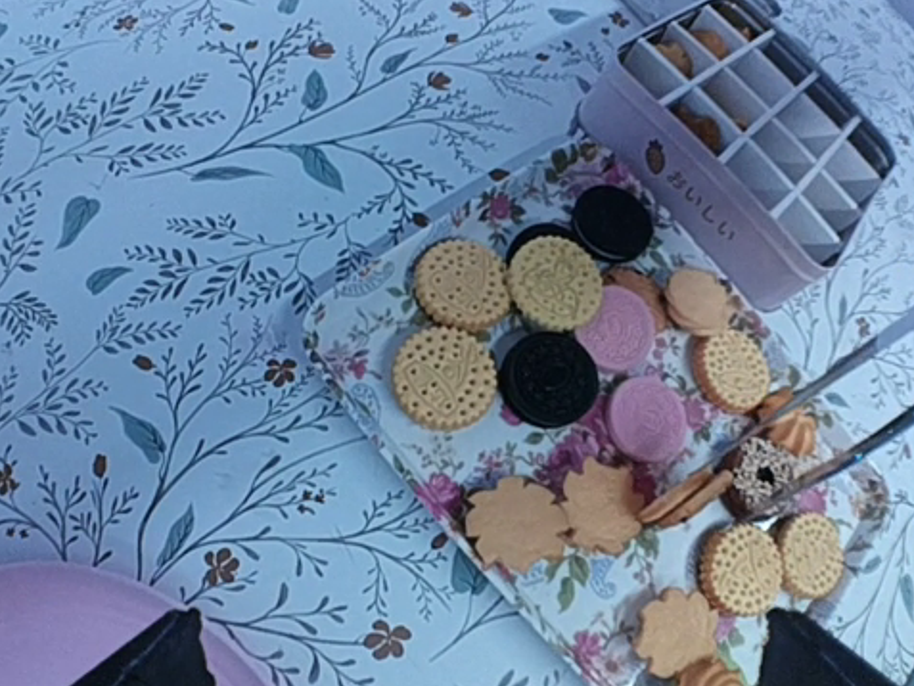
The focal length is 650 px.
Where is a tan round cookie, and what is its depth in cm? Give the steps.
Pixel: (441, 366)
Edges: (393, 379), (495, 379)
Apparent size = 495 − 393 = 102 px
Actual size ≈ 4.6 cm
Distance = focal length × actual size / apparent size = 650 × 4.6 / 102 = 29.3 cm
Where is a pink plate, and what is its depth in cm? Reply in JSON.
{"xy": [8, 639], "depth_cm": 19.5}
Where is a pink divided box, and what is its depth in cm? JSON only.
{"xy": [775, 207], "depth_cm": 34.0}
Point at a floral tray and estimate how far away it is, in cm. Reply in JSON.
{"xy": [583, 600], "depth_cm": 27.7}
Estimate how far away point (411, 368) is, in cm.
28.6
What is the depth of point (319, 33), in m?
0.366
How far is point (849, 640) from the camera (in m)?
0.307
